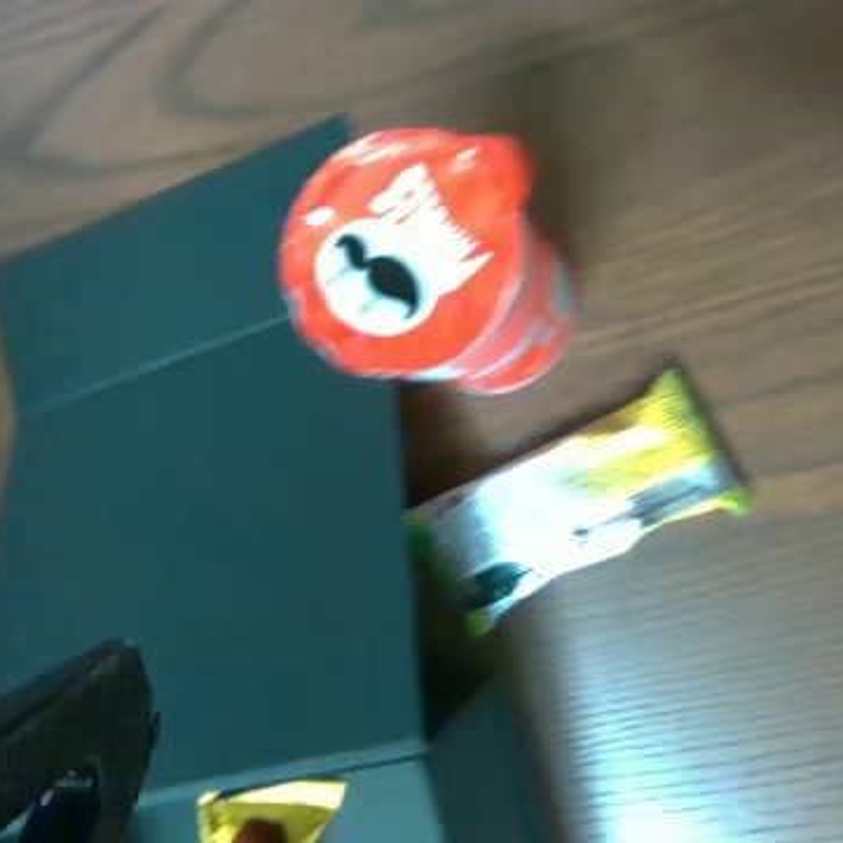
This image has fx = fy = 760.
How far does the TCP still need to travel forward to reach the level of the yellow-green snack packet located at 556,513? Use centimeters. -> Looks like 16.5 cm.
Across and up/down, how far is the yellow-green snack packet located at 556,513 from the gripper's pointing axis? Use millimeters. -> The gripper should go 17 mm to the right and 75 mm down.
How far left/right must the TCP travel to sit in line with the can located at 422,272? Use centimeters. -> It's 2.4 cm to the left.
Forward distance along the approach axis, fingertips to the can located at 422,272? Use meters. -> Approx. 0.139 m.
